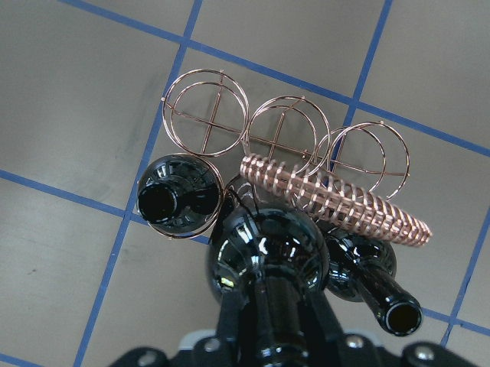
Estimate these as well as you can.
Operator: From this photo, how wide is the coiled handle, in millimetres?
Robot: Roughly 19mm.
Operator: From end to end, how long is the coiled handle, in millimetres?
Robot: It's about 92mm long.
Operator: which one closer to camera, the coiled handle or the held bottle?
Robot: The nearer one is the coiled handle.
